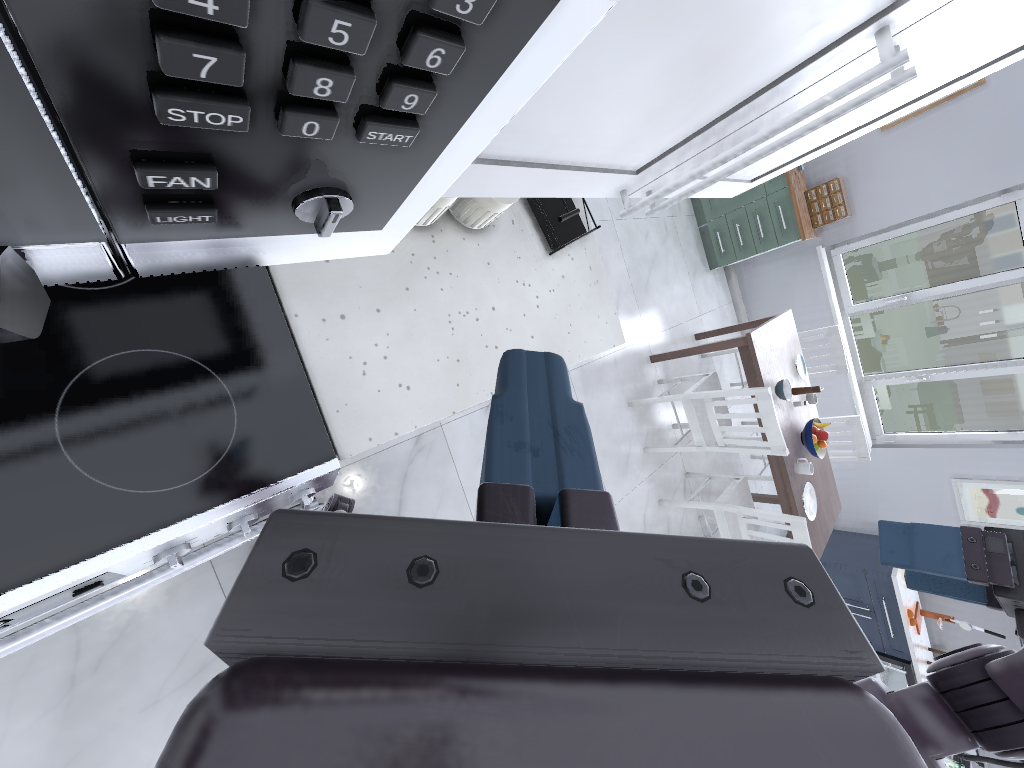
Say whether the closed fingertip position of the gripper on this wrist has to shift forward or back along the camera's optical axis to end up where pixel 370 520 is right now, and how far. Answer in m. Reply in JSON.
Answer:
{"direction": "back", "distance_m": 0.068}

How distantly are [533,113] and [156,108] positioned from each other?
1.026ft

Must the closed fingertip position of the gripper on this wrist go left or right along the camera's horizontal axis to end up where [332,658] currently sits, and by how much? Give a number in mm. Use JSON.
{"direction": "left", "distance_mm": 28}

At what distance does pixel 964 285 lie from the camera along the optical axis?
300.1cm

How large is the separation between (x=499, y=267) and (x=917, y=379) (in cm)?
423.0

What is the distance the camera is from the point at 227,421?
25.58 inches

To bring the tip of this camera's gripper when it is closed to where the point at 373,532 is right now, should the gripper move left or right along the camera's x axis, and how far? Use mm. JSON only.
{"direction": "left", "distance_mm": 26}

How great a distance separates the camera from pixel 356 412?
0.785m

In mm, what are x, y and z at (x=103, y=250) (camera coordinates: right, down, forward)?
(-225, -74, 213)

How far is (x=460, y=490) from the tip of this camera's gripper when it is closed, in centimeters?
188.1

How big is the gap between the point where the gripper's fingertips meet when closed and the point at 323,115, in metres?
0.144

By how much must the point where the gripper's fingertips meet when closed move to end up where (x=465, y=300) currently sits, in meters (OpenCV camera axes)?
(-0.122, -0.215, 0.849)

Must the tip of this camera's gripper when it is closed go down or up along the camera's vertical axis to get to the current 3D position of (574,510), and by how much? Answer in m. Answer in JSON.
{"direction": "down", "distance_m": 0.021}

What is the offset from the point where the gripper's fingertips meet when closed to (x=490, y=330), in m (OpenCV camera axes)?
(-0.061, -0.144, 0.884)

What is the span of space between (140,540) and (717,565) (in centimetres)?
79.2

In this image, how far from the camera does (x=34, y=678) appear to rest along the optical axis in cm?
106.2

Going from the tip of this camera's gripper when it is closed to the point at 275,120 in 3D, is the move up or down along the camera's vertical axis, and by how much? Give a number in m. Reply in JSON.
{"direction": "up", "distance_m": 0.112}

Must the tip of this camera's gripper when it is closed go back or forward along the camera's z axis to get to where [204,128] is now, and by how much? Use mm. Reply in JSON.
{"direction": "forward", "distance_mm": 21}

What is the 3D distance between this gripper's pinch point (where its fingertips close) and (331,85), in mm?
136

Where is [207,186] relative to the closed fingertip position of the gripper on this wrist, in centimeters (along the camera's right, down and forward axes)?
(-14.4, -9.4, 4.6)
